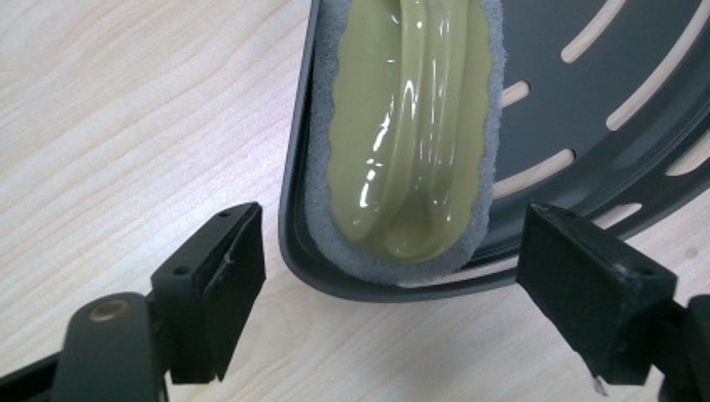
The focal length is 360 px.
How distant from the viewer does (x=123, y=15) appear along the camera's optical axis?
0.545 ft

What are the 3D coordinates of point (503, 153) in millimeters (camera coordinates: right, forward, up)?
(73, 178, 24)

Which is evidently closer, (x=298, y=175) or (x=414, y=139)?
(x=414, y=139)

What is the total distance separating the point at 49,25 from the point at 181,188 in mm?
94

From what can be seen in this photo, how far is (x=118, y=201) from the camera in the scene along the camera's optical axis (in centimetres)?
17.1

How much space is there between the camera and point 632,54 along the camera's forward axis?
178mm

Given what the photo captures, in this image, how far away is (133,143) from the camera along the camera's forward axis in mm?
170

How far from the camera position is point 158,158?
170 mm

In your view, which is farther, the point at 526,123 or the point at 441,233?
the point at 526,123

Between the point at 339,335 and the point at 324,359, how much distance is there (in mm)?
14

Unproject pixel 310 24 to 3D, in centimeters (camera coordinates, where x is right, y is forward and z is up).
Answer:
(-1.6, 13.2, 6.5)

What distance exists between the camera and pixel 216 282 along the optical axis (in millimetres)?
72

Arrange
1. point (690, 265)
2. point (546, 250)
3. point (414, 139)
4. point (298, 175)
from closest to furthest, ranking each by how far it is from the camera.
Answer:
point (546, 250), point (414, 139), point (298, 175), point (690, 265)

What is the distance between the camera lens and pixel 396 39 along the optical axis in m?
0.13

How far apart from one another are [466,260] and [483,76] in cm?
7.5

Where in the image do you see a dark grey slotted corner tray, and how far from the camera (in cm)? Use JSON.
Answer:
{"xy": [605, 109], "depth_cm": 17.9}

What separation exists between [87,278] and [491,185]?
0.19 meters

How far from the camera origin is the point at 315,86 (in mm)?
148
